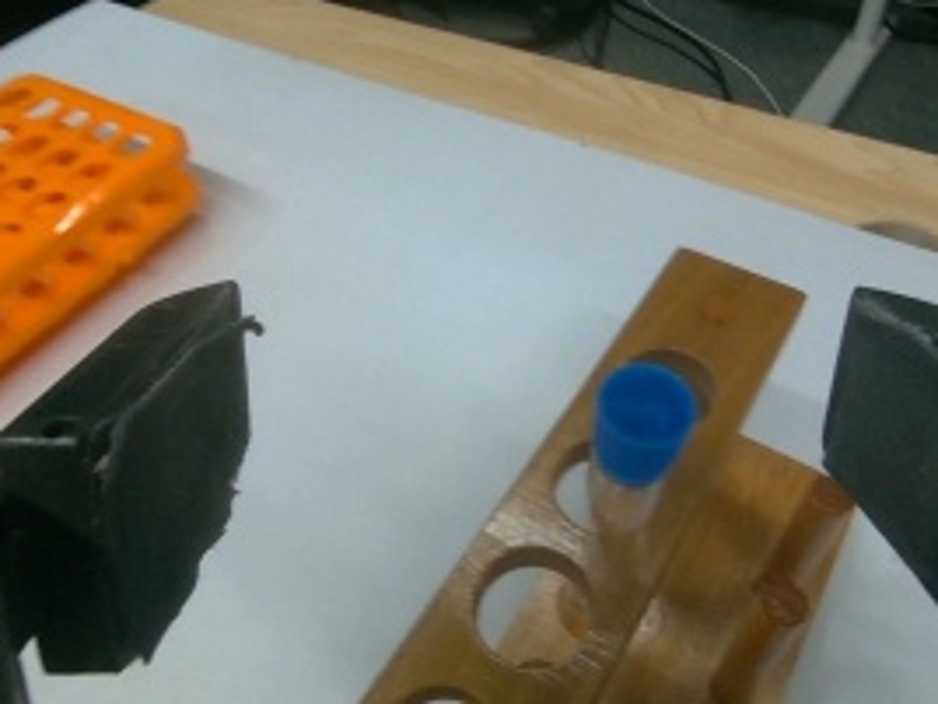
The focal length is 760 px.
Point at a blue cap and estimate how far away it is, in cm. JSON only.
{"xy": [645, 401], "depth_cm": 12.8}
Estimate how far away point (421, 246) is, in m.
0.341
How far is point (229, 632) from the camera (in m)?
0.230
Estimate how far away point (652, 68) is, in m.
1.617
